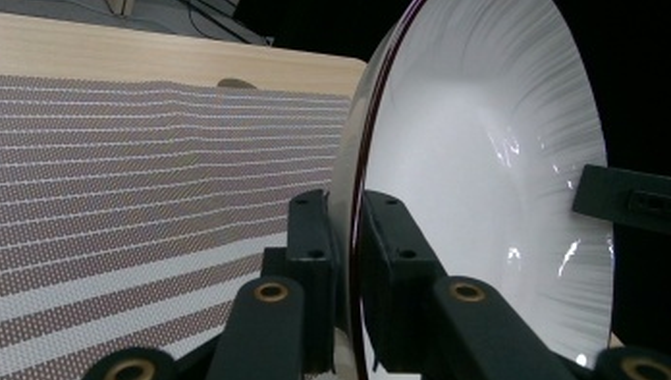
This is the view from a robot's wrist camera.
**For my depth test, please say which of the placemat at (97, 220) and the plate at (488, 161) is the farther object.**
the placemat

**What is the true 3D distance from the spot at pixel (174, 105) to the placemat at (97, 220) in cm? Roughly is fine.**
approx 12cm

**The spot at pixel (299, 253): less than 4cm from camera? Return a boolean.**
False

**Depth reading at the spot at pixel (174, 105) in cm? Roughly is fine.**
Approximately 31cm.

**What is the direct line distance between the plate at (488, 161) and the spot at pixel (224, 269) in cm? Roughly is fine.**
My estimate is 15cm.

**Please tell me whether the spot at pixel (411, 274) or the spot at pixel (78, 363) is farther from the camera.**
the spot at pixel (78, 363)

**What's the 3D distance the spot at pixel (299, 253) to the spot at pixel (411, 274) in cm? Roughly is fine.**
Close to 2cm.

